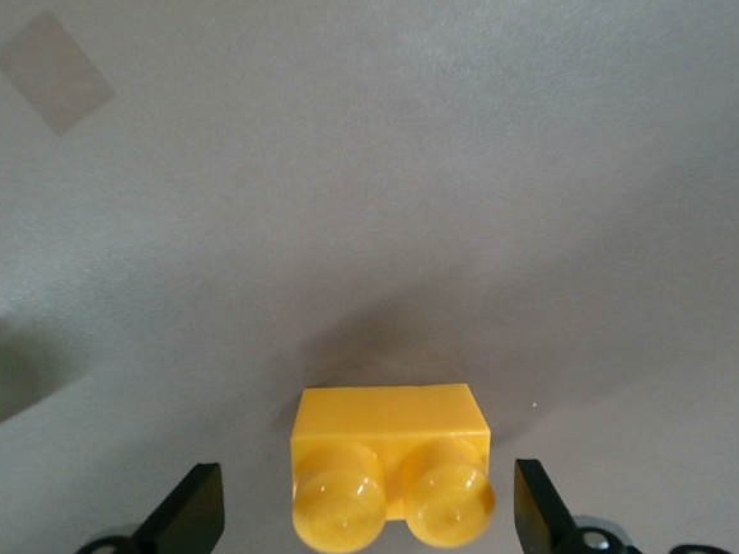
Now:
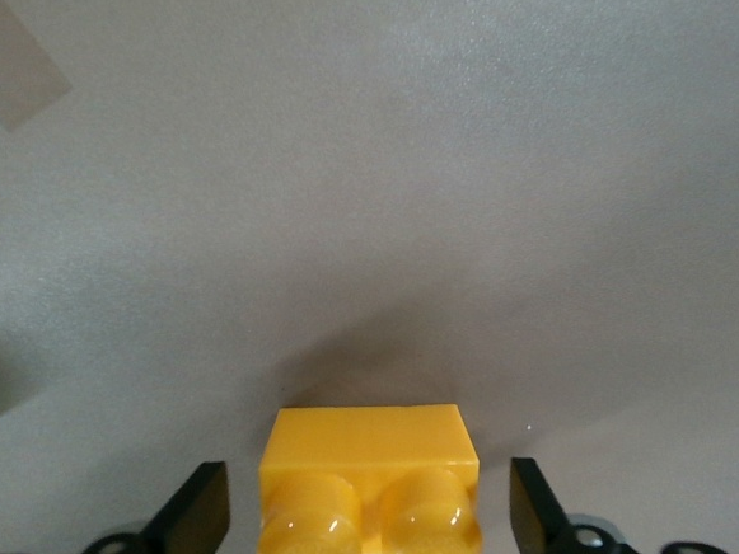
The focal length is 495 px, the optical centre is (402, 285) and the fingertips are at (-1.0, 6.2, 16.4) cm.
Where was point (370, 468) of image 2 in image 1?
[391, 439]
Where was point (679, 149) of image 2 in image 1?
[672, 145]
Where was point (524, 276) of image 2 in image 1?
[529, 264]
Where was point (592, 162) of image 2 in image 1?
[590, 157]
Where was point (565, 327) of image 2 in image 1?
[567, 311]
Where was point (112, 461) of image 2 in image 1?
[149, 439]
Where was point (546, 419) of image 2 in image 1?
[550, 397]
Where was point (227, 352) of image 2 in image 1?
[255, 336]
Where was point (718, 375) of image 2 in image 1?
[710, 355]
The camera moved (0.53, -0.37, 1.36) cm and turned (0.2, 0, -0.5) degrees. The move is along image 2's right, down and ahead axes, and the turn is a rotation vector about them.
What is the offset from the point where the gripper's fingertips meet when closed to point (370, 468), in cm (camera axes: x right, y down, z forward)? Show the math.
In image 1: (391, 439)
Lens distortion: small
With the camera's turn undone = (391, 439) rotated by (-0.2, 0, 0.5) degrees = (390, 441)
Shift in y = 441 - 468 = -27 px
Pixels from centre = 441 - 285 = 156 px
Depth = (focal length * move down - pixels from centre * move ahead) / shift = (495 * (-0.37) - 156 * 1.36) / (-27) = (-183.15 - 212.16) / (-27) = -395.31 / (-27) = 14.6 cm
Right of the camera = (x - centre x) * depth / focal length = (370 - 402) * 14.6 / 495 = -0.9 cm
Down from the camera = (y - centre y) * depth / focal length = (468 - 285) * 14.6 / 495 = 5.4 cm
From the fingertips = (right, down, depth) - fingertips = (-0.9, 5.4, 14.6) - (-1.0, 6.2, 16.4) = (0.1, -0.8, -1.8) cm
Between the fingers? yes
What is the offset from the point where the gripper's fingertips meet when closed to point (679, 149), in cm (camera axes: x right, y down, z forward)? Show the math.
In image 1: (672, 145)
Lens distortion: small
With the camera's turn undone = (672, 145) rotated by (-0.2, 0, 0.5) degrees = (673, 149)
Shift in x = 673 - 679 = -6 px, too small to triangulate
Estimated depth: about 16.4 cm
Right of the camera: about 9.3 cm
Down from the camera: about -4.6 cm
From the fingertips = (right, down, depth) - fingertips = (9.3, -4.6, 16.4) - (-1.0, 6.2, 16.4) = (10.3, -10.8, 0.0) cm
Between the fingers? no
